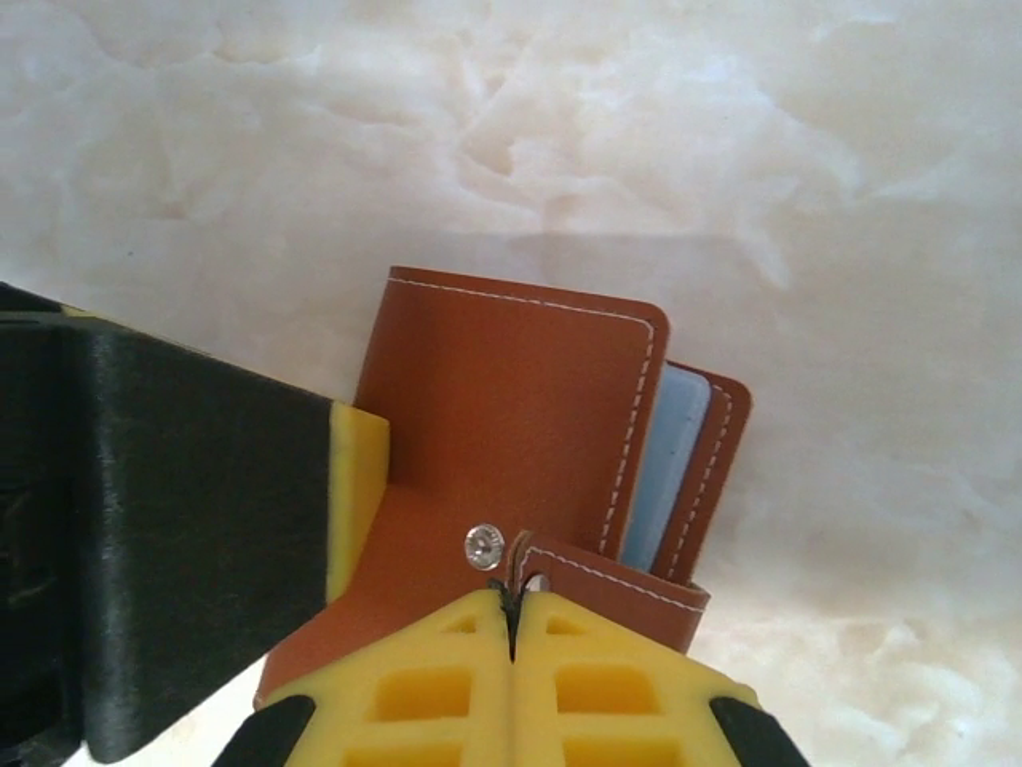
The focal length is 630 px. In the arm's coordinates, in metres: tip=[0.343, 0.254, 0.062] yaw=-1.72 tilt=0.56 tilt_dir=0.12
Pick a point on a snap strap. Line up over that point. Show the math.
Snap strap: at (615, 584)
Where the gripper would land: (551, 563)
Offset right in the picture ≈ 0.014 m
Offset up in the picture ≈ 0.002 m
Picture right, in the arm's axes = (cos(yaw), sin(yaw)) = (cos(-1.72), sin(-1.72)) = (-0.149, -0.989)
Picture up, in the arm's axes = (-sin(yaw), cos(yaw)) = (0.989, -0.149)
Move = offset right × picture right + offset up × picture up = 0.014 × (-0.149, -0.989) + 0.002 × (0.989, -0.149) = (0.000, -0.014) m
Goal = tip + move = (0.343, 0.254) + (0.000, -0.014) = (0.343, 0.240) m
Distance to move = √(0.000² + (-0.014)²) = 0.014 m
Already lined up (within 0.02 m)? 0.014 < 0.02, so yes
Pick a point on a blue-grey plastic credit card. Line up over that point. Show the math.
Blue-grey plastic credit card: at (658, 464)
Where the gripper would land: (551, 563)
Offset right in the picture ≈ 0.023 m
Offset up in the picture ≈ 0.024 m
Picture right, in the arm's axes = (cos(yaw), sin(yaw)) = (cos(-1.72), sin(-1.72)) = (-0.149, -0.989)
Picture up, in the arm's axes = (-sin(yaw), cos(yaw)) = (0.989, -0.149)
Move = offset right × picture right + offset up × picture up = 0.023 × (-0.149, -0.989) + 0.024 × (0.989, -0.149) = (0.020, -0.026) m
Goal = tip + move = (0.343, 0.254) + (0.020, -0.026) = (0.363, 0.228) m
Distance to move = √(0.020² + (-0.026)²) = 0.033 m
Already lined up (within 0.02 m)? 0.033 ≥ 0.02, so no
